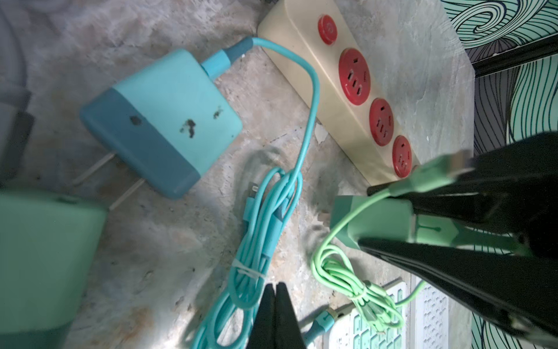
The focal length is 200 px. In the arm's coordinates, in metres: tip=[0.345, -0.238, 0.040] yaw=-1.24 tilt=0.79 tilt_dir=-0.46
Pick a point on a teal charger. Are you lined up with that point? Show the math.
Teal charger: pixel (163, 120)
Going straight down, the gripper lands at: (260, 279)
Error right in the image ≈ -0.049 m
Error up in the image ≈ 0.069 m
Image right, in the arm's axes = (cos(yaw), sin(yaw)) = (cos(-1.24), sin(-1.24)) = (0.325, -0.946)
Image up, in the arm's axes = (-sin(yaw), cos(yaw)) = (0.946, 0.325)
Move = error right × image right + error up × image up = -0.049 × (0.325, -0.946) + 0.069 × (0.946, 0.325) = (0.049, 0.069) m
Target = tip + move = (0.345, -0.238) + (0.049, 0.069) = (0.394, -0.169) m
Length of the move = √(0.049² + 0.069²) = 0.085 m
Lined up (within 0.02 m)? 0.085 ≥ 0.02, so no
